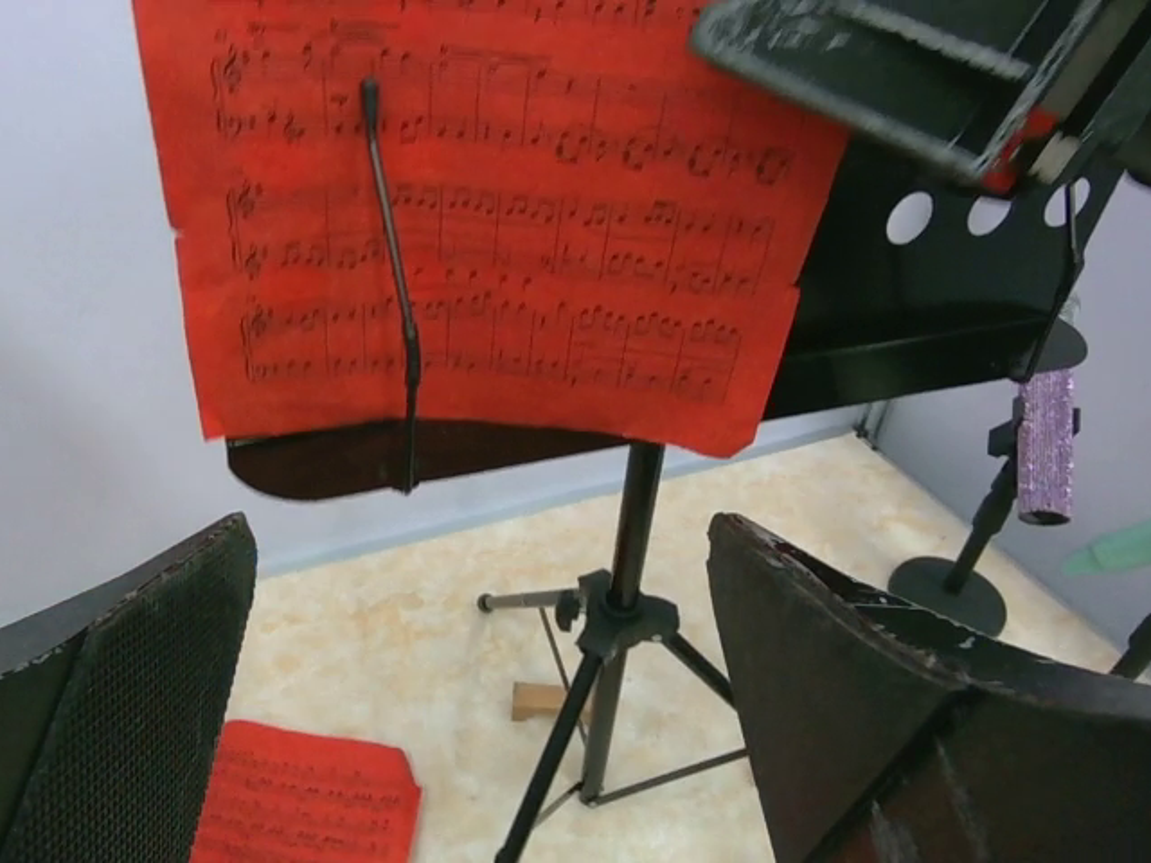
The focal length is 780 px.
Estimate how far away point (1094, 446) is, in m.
0.806
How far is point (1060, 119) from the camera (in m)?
0.181
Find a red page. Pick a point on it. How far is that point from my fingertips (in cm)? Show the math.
Where the fingertips would meet: at (482, 533), depth ~ 14.9 cm
Red page: at (610, 184), depth ~ 24.1 cm
Forward = object depth - fingertip depth = 24.1 - 14.9 = 9.2 cm
Right of the fingertips ~ 4.0 cm
Down from the fingertips ~ -9.6 cm
Distance = sqrt(forward**2 + right**2 + down**2) = sqrt(9.2**2 + 4.0**2 + (-9.6)**2) = 13.9 cm
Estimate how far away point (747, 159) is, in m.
0.237
